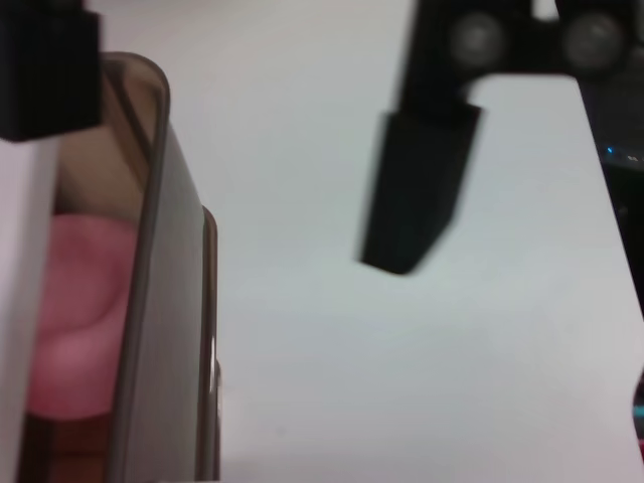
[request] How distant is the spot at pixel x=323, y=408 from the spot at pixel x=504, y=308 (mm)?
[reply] around 148mm
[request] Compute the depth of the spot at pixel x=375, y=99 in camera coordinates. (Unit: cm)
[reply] around 52.6cm
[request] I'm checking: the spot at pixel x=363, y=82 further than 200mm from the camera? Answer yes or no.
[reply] yes
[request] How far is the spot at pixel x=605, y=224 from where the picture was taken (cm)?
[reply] around 47.7cm
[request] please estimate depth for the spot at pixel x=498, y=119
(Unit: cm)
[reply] around 52.3cm
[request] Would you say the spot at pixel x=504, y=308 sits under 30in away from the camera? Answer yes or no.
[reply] yes
